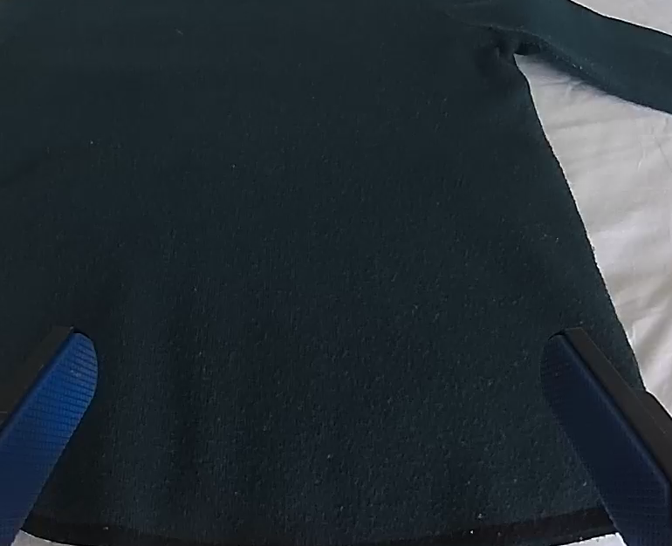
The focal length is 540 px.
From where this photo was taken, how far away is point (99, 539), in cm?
About 20.7 cm

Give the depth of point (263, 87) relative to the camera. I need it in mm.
About 351 mm

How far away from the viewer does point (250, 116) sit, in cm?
About 33.6 cm

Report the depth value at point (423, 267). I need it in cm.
About 28.3 cm

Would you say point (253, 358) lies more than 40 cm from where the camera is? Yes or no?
No

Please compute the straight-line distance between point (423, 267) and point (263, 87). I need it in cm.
About 17.1 cm

